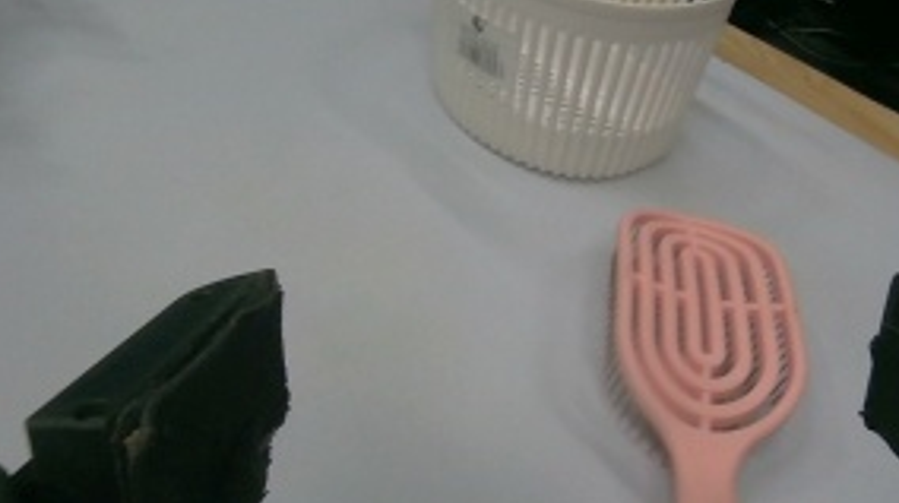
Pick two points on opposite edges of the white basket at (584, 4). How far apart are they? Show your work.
Actual size ≈ 14.0 cm
Edge pixels: (435, 33), (720, 33)
Apparent size = 720 - 435 = 285 px
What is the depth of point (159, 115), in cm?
35.5
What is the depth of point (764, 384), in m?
0.247
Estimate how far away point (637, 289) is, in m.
0.268
